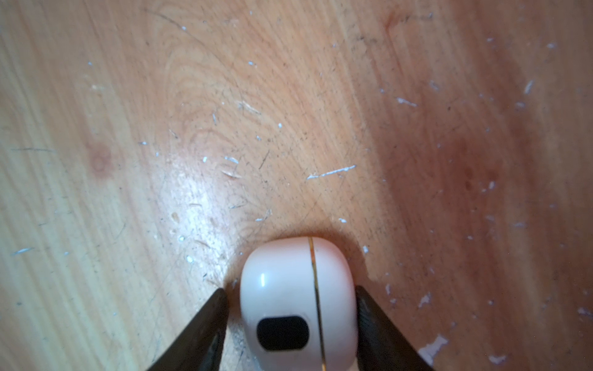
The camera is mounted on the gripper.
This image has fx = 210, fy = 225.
Camera distance of the point at (249, 227)? A rough figure will do. Spell it out. Answer: ninety-seven millimetres
Between the point at (440, 39) and the point at (380, 358), which is nearer the lens? Answer: the point at (380, 358)
Give me the depth of the point at (397, 287). A rough figure will do. Spell it out. Answer: ninety-seven millimetres
Tell me if the point at (149, 124) is beyond 200 millimetres from the camera. Answer: no
Check whether the distance from the camera to the point at (516, 117) exceeds 46 millimetres. Answer: yes
Could you estimate how far the point at (350, 163) is from the camera? A rough figure will do. Spell it out. Answer: ninety-four millimetres
